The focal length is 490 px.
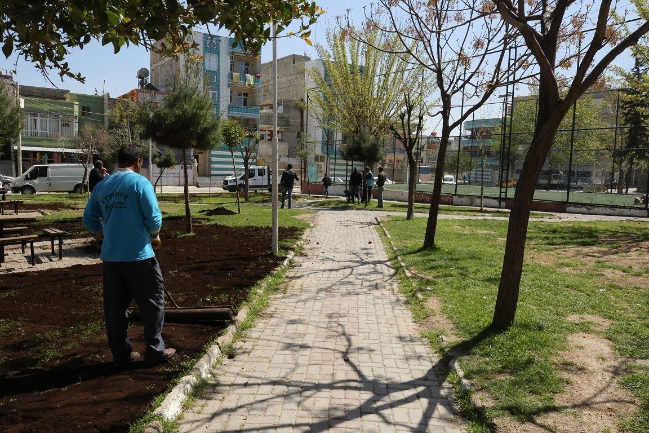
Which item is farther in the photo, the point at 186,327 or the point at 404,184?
the point at 404,184

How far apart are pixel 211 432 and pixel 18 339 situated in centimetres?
274

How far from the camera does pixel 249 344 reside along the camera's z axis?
17.1 ft

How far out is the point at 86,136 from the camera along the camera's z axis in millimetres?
33906

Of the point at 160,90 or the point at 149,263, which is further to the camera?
the point at 160,90

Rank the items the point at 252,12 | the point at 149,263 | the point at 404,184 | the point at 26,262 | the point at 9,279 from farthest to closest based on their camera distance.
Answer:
the point at 404,184, the point at 26,262, the point at 9,279, the point at 252,12, the point at 149,263

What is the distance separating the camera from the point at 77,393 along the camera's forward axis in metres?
3.76

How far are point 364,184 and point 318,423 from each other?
69.2 ft

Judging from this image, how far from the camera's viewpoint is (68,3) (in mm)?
4645

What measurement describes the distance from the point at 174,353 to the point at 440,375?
8.12 feet

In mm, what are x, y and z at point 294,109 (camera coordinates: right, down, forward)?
(-3223, -11695, 53281)

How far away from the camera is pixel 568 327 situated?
5.46 m

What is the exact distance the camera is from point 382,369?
183 inches

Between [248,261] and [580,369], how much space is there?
240 inches

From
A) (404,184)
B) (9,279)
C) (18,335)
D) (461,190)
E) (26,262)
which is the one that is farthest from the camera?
(404,184)

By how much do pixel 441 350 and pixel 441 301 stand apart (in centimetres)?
179

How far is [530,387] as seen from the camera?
3.99 metres

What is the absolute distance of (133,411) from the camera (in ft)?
11.5

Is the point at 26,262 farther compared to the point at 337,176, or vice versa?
the point at 337,176

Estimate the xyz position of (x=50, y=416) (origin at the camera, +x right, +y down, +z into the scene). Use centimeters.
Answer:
(-189, 138, 337)

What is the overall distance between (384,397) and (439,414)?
0.47 m

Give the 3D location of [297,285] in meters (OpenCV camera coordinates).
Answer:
(-0.45, 1.12, 7.97)

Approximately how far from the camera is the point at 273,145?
973 cm
